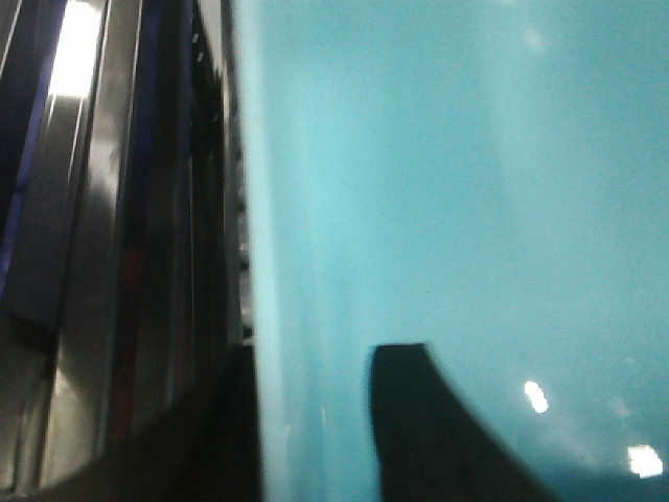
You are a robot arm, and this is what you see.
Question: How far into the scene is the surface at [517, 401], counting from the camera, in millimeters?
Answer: 201 mm.

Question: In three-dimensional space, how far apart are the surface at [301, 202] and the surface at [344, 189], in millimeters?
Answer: 20 mm.

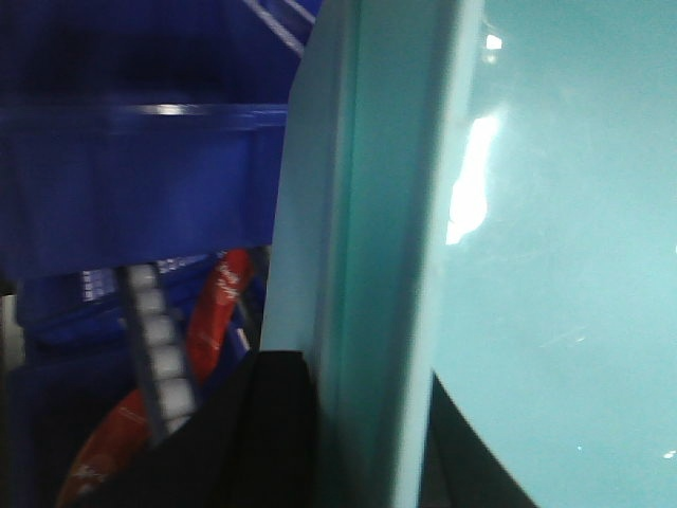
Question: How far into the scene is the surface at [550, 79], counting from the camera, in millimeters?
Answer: 159 mm.

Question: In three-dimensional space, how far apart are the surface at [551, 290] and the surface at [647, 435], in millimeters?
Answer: 82 mm.

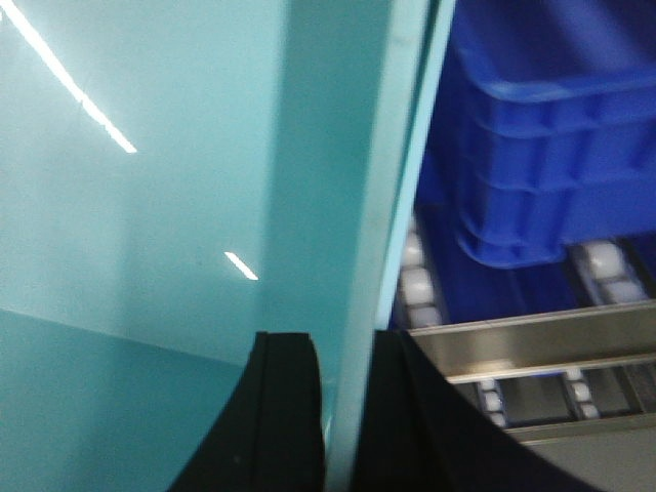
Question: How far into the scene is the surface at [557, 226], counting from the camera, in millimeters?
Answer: 386 mm.

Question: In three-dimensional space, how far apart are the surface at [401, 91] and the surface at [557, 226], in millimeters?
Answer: 338 mm.

